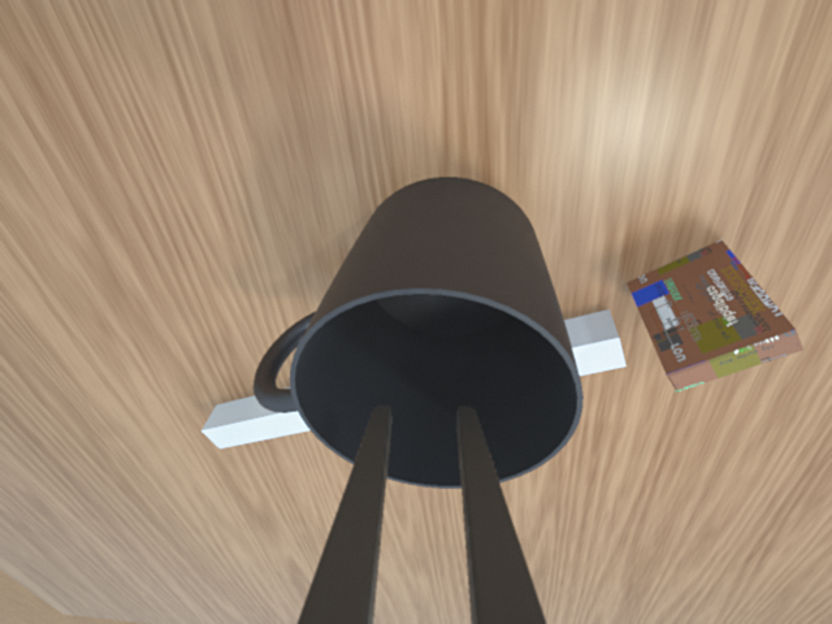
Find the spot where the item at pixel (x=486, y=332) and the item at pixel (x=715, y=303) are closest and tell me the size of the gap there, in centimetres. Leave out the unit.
3.9
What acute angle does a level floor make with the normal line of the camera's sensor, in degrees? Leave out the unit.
52
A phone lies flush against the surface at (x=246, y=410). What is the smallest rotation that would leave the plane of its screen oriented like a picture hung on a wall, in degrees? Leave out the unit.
0
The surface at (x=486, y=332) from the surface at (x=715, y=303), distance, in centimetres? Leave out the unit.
10.4
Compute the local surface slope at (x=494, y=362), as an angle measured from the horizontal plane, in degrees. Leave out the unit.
86
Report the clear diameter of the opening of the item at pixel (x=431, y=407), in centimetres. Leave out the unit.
9.6
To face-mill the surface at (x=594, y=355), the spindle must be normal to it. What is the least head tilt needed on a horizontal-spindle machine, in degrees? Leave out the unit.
90
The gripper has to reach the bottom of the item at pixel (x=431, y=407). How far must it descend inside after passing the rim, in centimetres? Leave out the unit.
8.9
